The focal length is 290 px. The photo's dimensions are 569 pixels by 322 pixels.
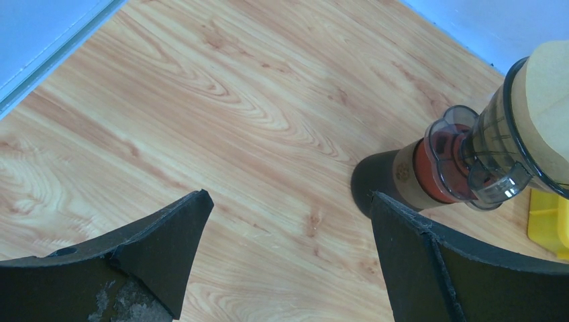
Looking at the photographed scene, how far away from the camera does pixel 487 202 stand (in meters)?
0.188

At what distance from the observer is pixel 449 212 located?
1.325 ft

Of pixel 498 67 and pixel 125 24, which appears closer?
pixel 125 24

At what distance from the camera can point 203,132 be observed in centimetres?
32.8

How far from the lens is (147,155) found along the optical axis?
30.3 centimetres

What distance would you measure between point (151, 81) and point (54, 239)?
183mm

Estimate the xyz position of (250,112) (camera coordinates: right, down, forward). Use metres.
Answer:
(-0.048, -0.062, 0.353)

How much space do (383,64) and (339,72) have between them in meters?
0.082

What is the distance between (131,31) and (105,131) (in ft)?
0.420

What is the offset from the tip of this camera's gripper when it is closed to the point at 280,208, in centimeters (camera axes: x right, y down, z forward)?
(-1.0, 3.4, 18.1)

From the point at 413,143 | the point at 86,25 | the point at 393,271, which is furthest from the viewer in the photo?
the point at 86,25

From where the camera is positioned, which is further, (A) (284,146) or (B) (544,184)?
(A) (284,146)

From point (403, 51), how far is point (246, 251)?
391mm

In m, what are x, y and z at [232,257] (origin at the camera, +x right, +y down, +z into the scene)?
(-0.060, 0.098, 0.301)

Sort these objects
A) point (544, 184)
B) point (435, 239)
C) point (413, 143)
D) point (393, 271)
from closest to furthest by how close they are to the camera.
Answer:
point (435, 239)
point (393, 271)
point (544, 184)
point (413, 143)

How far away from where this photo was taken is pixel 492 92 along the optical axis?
0.505 metres

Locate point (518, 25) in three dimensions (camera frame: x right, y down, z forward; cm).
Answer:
(38.2, -23.0, 47.9)

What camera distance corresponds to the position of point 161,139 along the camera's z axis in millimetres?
312

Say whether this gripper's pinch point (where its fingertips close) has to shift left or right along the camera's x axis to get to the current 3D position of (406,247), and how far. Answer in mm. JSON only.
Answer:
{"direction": "right", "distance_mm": 44}

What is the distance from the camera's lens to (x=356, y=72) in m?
0.423

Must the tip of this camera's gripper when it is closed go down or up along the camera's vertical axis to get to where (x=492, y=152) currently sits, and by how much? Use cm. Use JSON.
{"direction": "up", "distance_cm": 2.5}

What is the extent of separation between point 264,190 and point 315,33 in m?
0.246

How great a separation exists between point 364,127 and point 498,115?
8.47 inches

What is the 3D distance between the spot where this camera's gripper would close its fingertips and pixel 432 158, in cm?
16.1

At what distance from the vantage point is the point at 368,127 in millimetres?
402

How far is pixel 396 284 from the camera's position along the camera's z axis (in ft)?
0.371

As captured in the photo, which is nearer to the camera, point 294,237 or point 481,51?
point 294,237
